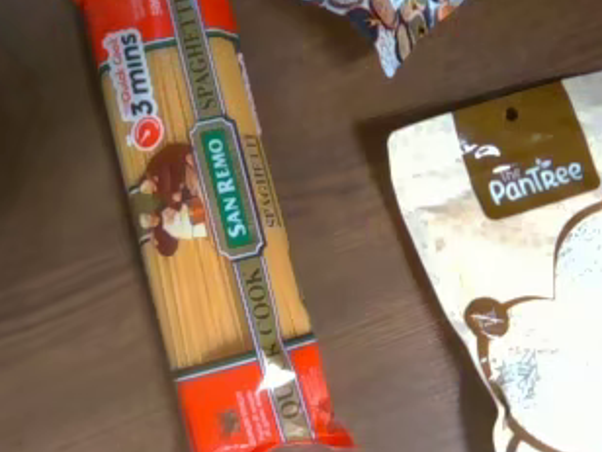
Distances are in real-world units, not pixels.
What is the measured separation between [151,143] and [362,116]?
0.125m

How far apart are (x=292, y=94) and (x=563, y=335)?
8.08 inches

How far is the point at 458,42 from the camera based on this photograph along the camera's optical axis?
1.251ft

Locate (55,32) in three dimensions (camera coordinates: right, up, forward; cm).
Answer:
(-15.8, 12.5, 40.2)

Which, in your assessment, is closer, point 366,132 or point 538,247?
point 538,247

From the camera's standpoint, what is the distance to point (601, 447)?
325 millimetres

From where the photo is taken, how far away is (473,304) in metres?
0.348

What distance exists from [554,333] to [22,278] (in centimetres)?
30.7

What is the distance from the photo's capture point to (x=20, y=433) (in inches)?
14.64

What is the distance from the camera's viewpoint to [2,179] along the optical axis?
39.2 centimetres

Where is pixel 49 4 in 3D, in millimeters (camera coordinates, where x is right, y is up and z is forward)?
(-164, 144, 405)

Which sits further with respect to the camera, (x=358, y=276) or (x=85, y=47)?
(x=85, y=47)

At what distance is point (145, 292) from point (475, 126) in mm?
215

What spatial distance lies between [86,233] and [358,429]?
196mm

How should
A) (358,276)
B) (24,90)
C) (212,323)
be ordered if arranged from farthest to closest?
(24,90) → (358,276) → (212,323)

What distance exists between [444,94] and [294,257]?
13.2 cm

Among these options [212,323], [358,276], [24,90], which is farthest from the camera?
[24,90]

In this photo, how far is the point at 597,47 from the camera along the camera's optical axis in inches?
14.75

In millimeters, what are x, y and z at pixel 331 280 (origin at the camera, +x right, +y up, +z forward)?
(17, -31, 369)

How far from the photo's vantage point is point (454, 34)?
382 millimetres

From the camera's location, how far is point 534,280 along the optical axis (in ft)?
1.135

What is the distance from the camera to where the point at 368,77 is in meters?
0.383

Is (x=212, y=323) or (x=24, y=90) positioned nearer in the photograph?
(x=212, y=323)
